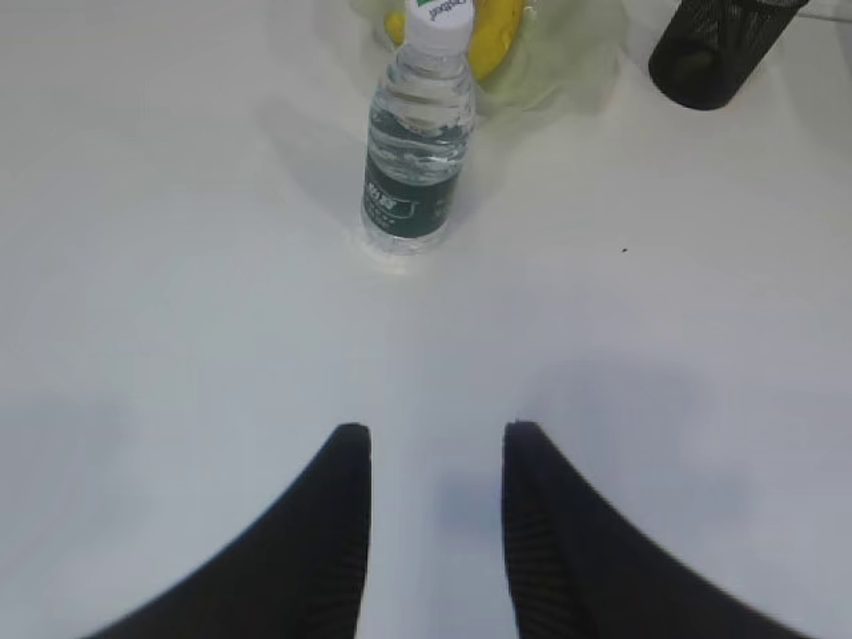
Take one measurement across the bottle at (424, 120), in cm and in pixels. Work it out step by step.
Physical size: about 5.7 cm
Opposite edges: (369, 115), (474, 125)
Size in pixels = sqrt((474 - 369)^2 + (125 - 115)^2) = 105 px
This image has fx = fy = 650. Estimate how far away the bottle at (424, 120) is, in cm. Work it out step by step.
Distance = focal length * physical size / size in pixels = 650 * 5.7 / 105 = 35.3 cm
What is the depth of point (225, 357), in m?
0.393
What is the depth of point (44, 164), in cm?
43.5
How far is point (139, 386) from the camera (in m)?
0.377
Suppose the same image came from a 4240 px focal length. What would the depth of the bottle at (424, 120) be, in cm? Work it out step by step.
Distance = focal length * physical size / size in pixels = 4240 * 5.7 / 105 = 230.2 cm
